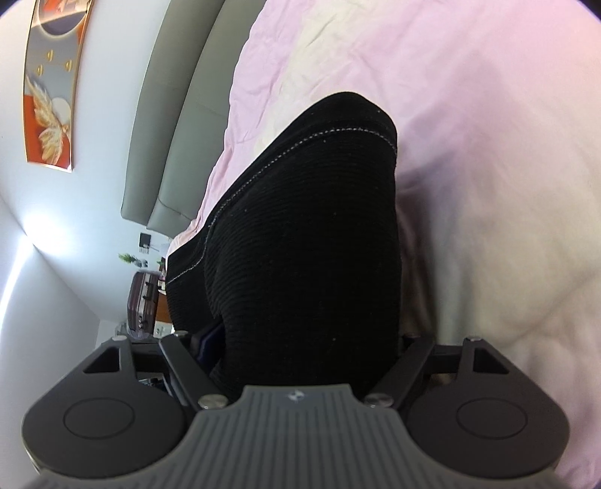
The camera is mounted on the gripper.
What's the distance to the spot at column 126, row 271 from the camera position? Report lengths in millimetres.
approx. 2232mm
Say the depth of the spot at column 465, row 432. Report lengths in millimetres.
approx. 42mm
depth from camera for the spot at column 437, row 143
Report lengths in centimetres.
approx. 17.1cm
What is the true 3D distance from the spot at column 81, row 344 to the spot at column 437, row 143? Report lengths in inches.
approx. 148.9in
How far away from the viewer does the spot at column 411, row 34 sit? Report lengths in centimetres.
approx. 20.3cm
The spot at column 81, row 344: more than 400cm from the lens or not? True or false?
false
